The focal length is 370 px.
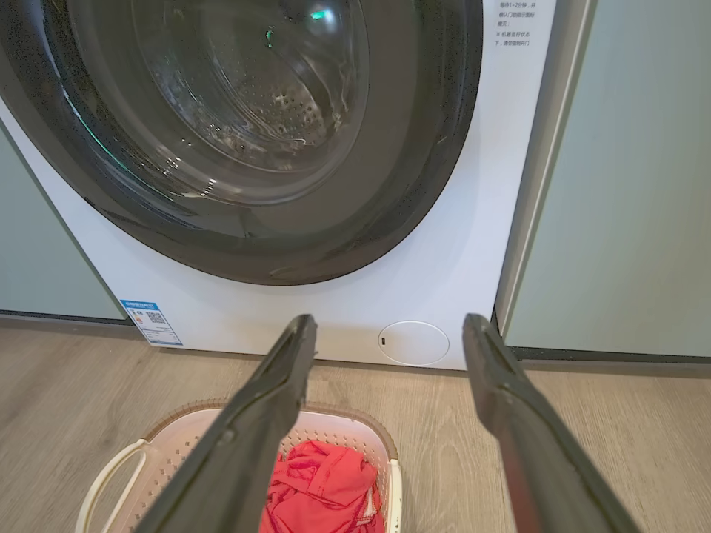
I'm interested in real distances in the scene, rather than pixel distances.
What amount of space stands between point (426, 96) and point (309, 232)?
0.198m

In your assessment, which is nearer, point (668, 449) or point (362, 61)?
point (362, 61)

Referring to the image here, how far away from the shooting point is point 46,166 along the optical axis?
468 millimetres

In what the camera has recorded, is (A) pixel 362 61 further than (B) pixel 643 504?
No

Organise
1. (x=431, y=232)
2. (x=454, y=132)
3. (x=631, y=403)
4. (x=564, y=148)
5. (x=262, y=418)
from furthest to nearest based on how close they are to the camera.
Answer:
(x=631, y=403) → (x=431, y=232) → (x=564, y=148) → (x=454, y=132) → (x=262, y=418)

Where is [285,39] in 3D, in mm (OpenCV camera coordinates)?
(-67, -218, 351)

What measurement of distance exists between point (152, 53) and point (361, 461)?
0.499 metres

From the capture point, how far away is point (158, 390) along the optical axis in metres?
0.656

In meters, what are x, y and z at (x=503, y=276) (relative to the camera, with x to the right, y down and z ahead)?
(0.198, 0.013, 0.474)

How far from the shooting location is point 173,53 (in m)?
0.384

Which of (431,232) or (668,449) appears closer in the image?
(431,232)

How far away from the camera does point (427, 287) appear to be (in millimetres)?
486

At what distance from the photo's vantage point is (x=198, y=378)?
2.187 ft

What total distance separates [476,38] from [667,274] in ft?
1.285

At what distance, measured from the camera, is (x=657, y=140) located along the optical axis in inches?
13.20

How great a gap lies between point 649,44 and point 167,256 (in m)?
0.569

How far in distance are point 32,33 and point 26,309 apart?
22.42 inches

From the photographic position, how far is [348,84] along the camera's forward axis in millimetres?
355

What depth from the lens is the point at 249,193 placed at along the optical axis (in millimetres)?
448

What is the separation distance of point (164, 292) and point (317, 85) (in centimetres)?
40.3

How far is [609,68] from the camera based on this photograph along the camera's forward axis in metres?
0.306

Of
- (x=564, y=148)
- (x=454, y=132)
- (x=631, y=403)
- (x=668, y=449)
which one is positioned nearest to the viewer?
(x=454, y=132)

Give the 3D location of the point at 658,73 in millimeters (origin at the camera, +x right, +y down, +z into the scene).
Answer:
(276, -177, 301)
